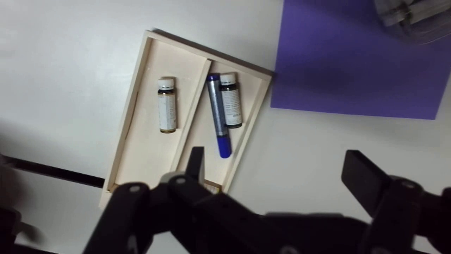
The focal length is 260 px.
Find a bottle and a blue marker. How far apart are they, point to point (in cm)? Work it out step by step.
Bottle: at (231, 102), depth ≈ 37.1 cm
Blue marker: at (218, 109), depth ≈ 37.7 cm
Gap in the image plane ≈ 2.2 cm
Depth gap = 37.7 - 37.1 = 0.6 cm
Straight-line distance = √(gap in the image plane² + depth gap²) = √(2.2² + 0.6²) = 2.3 cm
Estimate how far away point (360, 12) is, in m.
0.355
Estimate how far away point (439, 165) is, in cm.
42.8
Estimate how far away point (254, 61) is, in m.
0.376
